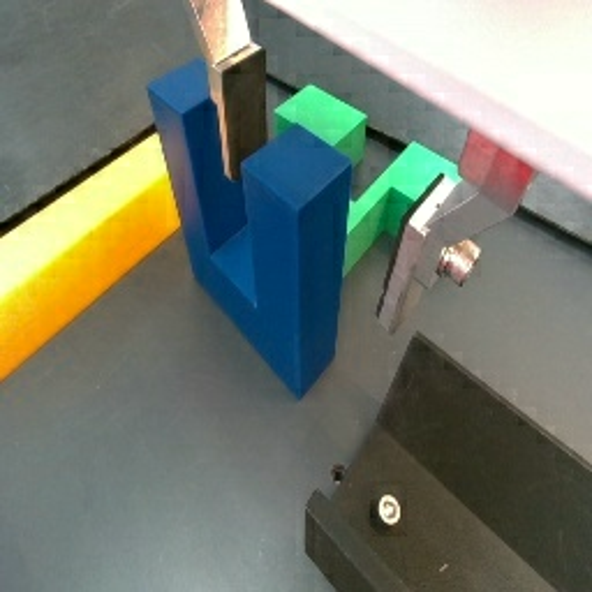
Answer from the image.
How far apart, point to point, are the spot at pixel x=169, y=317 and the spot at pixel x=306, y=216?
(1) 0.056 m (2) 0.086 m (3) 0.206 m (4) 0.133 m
(4)
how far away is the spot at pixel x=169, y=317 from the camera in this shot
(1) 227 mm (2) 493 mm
(1)
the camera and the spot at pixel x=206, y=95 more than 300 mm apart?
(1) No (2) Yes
(1)
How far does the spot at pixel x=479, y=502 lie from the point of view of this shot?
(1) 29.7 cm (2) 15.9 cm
(2)
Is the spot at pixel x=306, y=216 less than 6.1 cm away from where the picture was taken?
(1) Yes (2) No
(2)
